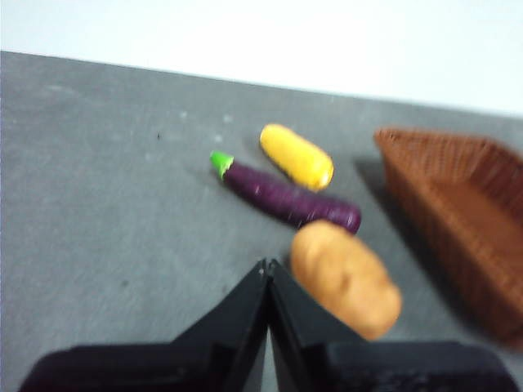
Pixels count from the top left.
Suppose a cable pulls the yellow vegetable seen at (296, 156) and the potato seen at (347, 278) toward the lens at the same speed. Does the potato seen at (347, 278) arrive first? yes
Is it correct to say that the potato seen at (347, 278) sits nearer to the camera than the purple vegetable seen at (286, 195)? yes
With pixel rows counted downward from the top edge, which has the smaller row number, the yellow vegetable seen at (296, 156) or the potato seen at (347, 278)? the yellow vegetable
